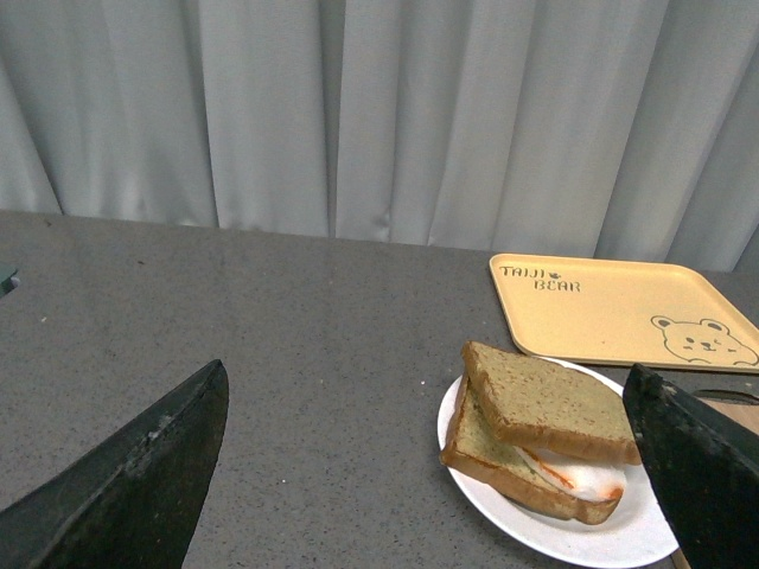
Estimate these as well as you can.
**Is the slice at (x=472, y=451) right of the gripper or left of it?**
right

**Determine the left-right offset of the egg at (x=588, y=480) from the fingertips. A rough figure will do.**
147 mm to the right

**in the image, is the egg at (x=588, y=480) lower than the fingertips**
yes

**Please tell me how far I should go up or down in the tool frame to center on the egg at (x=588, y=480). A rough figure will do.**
231 mm down

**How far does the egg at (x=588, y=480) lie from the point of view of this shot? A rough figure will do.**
351 mm

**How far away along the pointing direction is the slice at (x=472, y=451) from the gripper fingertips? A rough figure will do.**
169 mm

